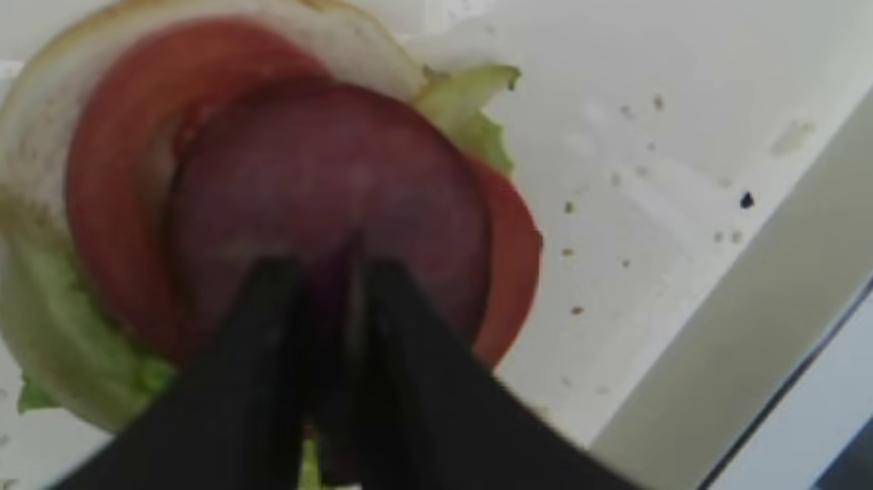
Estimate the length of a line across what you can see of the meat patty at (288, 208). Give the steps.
Physical span ≈ 5.4 cm
Edge pixels: (170, 206), (487, 212)
Span in the image = sqrt((487 - 170)^2 + (212 - 206)^2) = 317 px
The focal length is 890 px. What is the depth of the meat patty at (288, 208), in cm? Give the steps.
Depth = focal length * physical span / span in the image = 890 * 5.4 / 317 = 15.2 cm
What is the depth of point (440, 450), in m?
0.07
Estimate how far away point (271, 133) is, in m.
0.14
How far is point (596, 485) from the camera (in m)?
0.07
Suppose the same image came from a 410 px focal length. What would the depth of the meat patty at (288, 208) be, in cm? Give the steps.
Depth = focal length * physical span / span in the image = 410 * 5.4 / 317 = 7.0 cm
